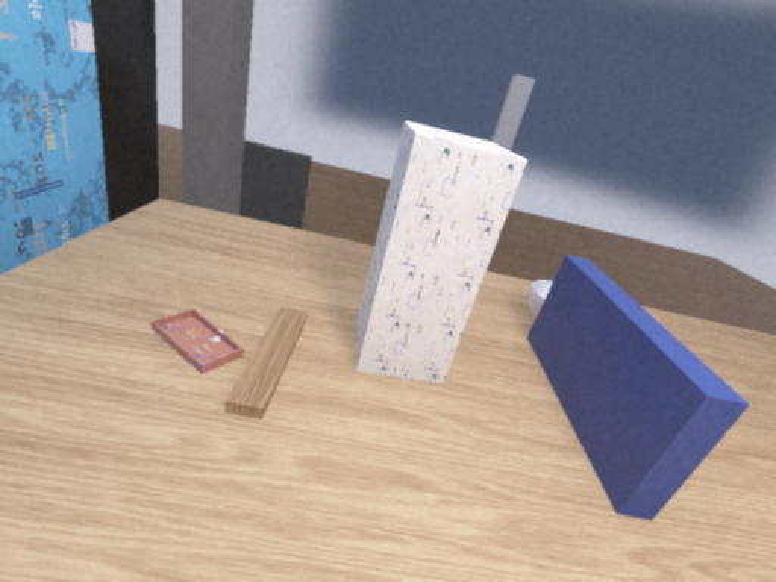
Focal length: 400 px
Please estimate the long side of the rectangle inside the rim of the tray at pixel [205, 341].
80 mm.

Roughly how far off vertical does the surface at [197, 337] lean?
90 degrees.

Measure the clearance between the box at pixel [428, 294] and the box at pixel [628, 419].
133 mm.

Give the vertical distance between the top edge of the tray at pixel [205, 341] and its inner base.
8 mm.

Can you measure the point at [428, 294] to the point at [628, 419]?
195 mm.

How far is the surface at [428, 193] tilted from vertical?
0 degrees.

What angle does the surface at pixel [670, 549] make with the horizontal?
0 degrees.

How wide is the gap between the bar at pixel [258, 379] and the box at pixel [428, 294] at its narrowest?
60 mm.

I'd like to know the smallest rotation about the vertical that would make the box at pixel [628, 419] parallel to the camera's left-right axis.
88 degrees.

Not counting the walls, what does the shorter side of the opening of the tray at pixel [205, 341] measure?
39 mm.

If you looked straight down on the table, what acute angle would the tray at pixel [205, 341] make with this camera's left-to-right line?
36 degrees.

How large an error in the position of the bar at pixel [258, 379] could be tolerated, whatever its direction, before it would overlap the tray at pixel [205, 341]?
12 mm.

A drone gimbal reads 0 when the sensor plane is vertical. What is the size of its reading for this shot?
26 degrees.

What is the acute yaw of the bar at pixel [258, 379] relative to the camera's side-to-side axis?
87 degrees.

